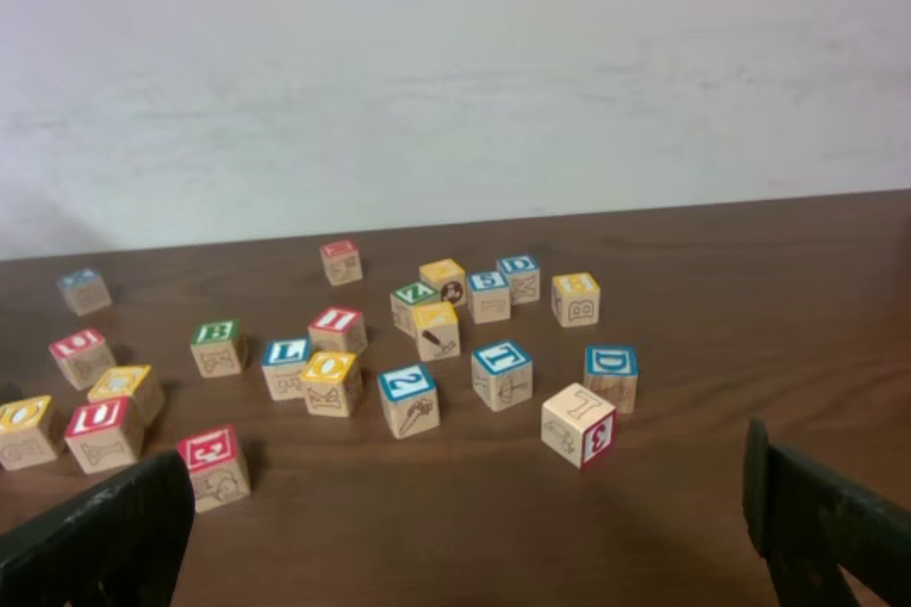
### In this image, should the gripper shift left or right to widen the gap between itself and the blue-faced cube at pixel x=501, y=365?
left

### Which way, left or right, should the yellow block at pixel x=19, y=416 be dragged across the image to reach the blue-faced cube at pixel x=501, y=365?
right

### If the gripper travels 30 cm the way it's pointing, do its fingertips stop short of the point level with the yellow block at pixel x=19, y=416? Yes or no?
no

